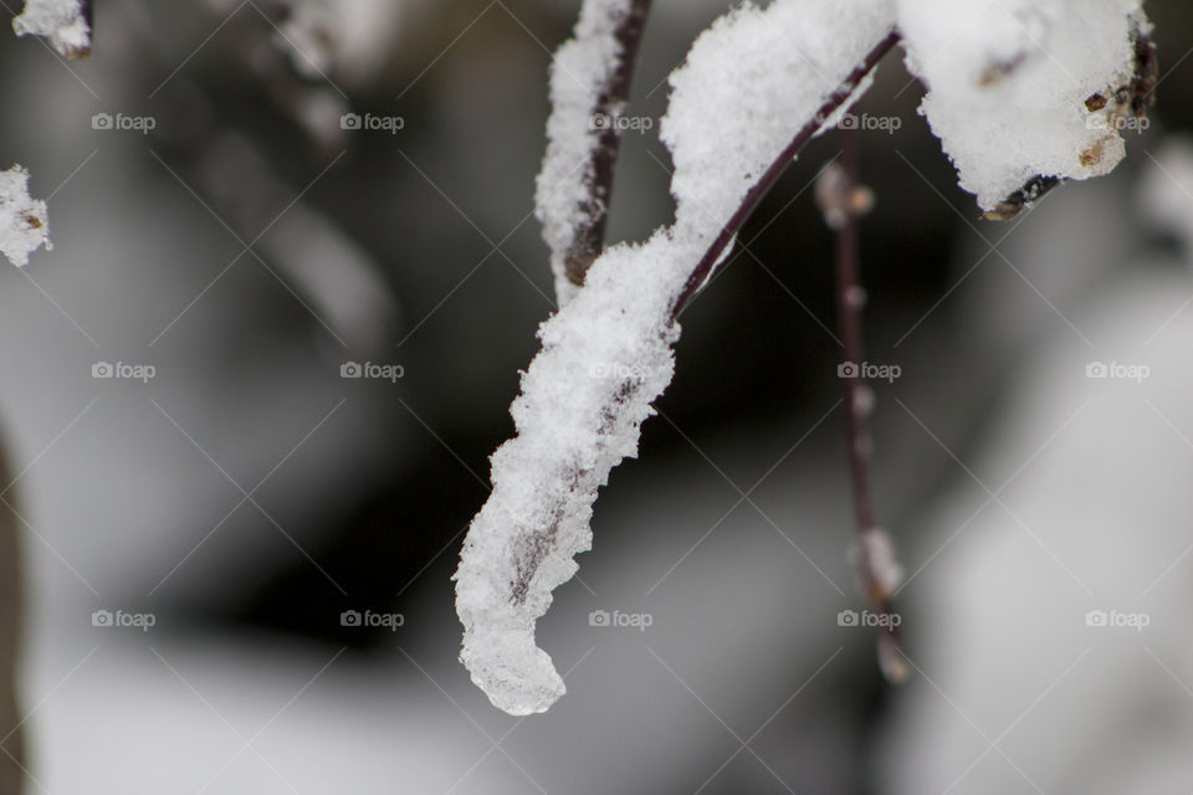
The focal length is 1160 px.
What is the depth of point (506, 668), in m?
0.164
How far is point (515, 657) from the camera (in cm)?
16.2
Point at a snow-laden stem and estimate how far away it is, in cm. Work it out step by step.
Pixel: (776, 173)
Opposite edges: (671, 314), (892, 31)
Span in the image = sqrt((892 - 671)**2 + (314 - 31)**2) = 359 px
Physical span ~ 4.7 cm
Distance = focal length * physical span / span in the image = 1160 * 4.7 / 359 = 15.2 cm
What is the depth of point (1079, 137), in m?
0.156
